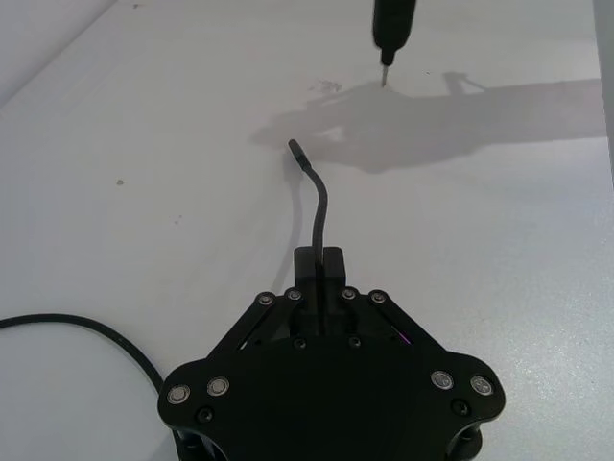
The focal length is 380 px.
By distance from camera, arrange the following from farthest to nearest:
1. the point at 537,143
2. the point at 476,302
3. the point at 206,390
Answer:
the point at 537,143
the point at 476,302
the point at 206,390

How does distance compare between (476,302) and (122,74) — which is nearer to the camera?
(476,302)

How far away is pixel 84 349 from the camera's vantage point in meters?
0.215

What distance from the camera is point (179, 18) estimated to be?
427mm

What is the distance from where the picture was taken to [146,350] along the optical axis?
0.677 feet

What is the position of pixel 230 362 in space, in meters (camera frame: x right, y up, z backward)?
(-0.021, -0.037, -0.106)

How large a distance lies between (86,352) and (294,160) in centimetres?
18.2

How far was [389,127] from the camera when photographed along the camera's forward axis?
0.307m

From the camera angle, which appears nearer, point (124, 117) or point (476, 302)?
point (476, 302)

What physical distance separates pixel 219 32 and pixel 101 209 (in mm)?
255

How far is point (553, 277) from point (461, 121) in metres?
0.148

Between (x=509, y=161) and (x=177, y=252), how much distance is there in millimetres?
247

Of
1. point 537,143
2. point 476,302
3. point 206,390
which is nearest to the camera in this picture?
point 206,390

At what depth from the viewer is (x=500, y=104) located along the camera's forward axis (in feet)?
1.056

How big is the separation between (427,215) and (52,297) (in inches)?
9.46

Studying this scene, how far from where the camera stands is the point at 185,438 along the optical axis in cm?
9.5

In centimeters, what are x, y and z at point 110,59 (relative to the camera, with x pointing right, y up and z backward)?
(-19.4, 17.2, -37.2)

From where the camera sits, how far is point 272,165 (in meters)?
0.280

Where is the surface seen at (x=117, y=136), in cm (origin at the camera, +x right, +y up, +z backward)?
(-15.2, 7.7, -30.2)

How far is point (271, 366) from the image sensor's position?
0.104m

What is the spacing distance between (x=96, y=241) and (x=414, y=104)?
0.889 ft

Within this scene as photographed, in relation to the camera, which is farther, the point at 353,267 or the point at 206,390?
the point at 353,267

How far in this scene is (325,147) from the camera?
28.9cm
